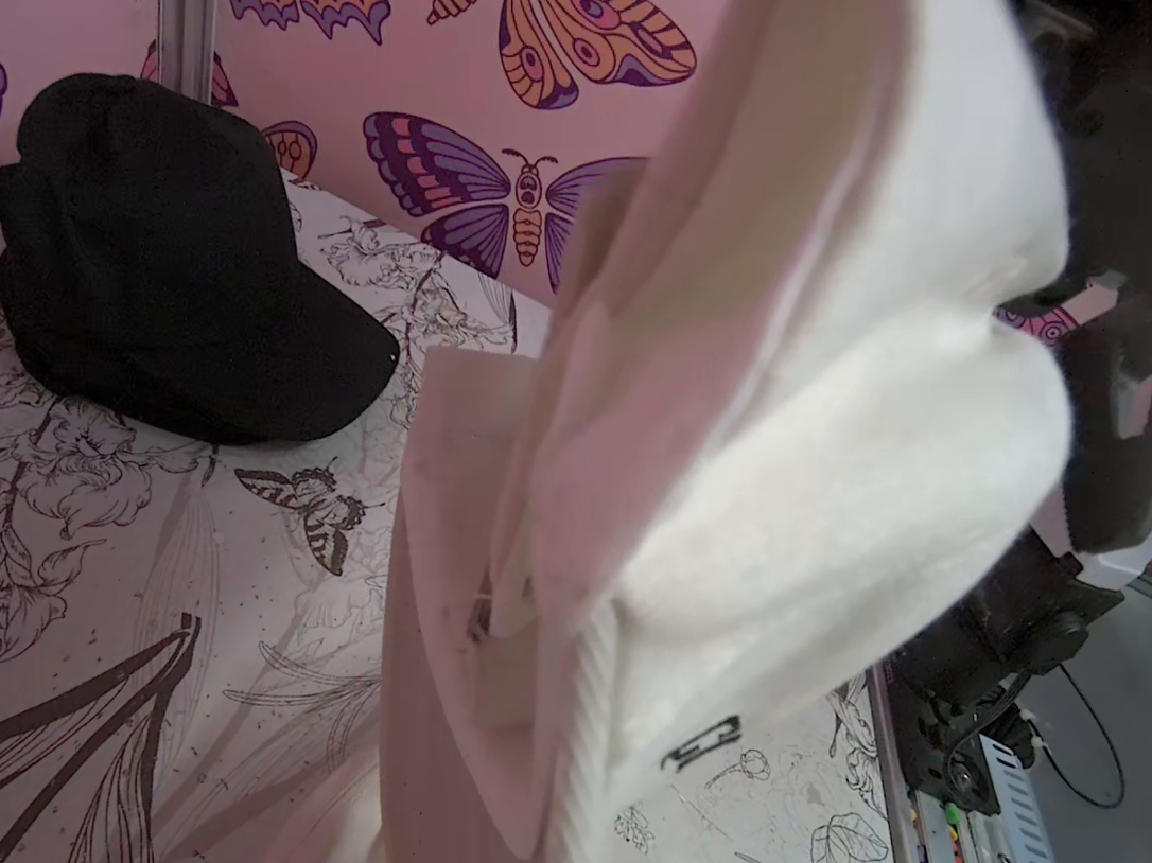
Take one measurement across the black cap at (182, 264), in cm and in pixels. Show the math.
True span ≈ 17.2 cm
Edge pixels: (26, 365), (286, 198)
Span in pixels = √((286 − 26)² + (365 − 198)²) = 309 px
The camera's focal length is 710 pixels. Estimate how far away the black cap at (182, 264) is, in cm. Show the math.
Distance = focal length × true span ÷ span in pixels = 710 × 17.2 ÷ 309 = 39.5 cm
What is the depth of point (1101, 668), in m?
0.67
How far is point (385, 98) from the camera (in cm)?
67.2
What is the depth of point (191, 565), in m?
0.38
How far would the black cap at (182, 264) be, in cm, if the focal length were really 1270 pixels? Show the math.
Distance = focal length × true span ÷ span in pixels = 1270 × 17.2 ÷ 309 = 70.7 cm
